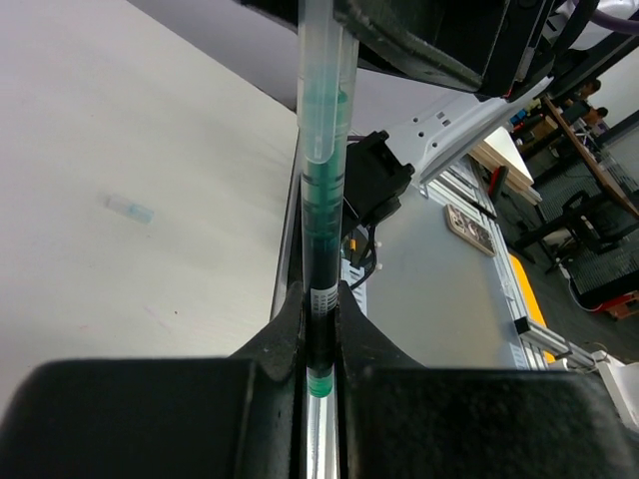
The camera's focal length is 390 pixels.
[INFO] the spot at (381, 159) distance to camera (centimeters): 42
[INFO] estimated depth of the spot at (437, 344) (centimeters): 56
[INFO] foreground pick, the spot at (48, 397) vs the spot at (353, 43): spot at (48, 397)
[INFO] point-to-point distance the spot at (437, 344)–the spot at (79, 143) (centimeters): 50
[INFO] the spot at (170, 192) camera range (centimeters): 41
[INFO] measured distance the spot at (381, 159) to the spot at (498, 174) (centimeters): 78
[INFO] line length the spot at (170, 192) to the spot at (353, 43) (centimeters): 38
